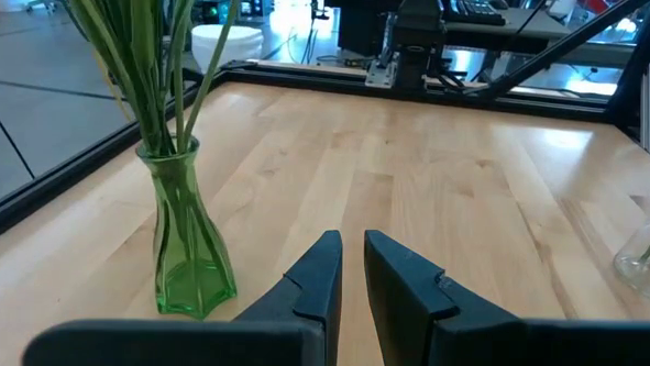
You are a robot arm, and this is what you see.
Seen from the camera, point [528, 112] lies at a depth of 659mm.
From the viewpoint of this photo, point [422, 361] is 60mm away.
Point [433, 143] appears at a camera distance of 535mm.
Comparing point [608, 18] and point [272, 185], the smaller distance from the camera belongs to point [272, 185].
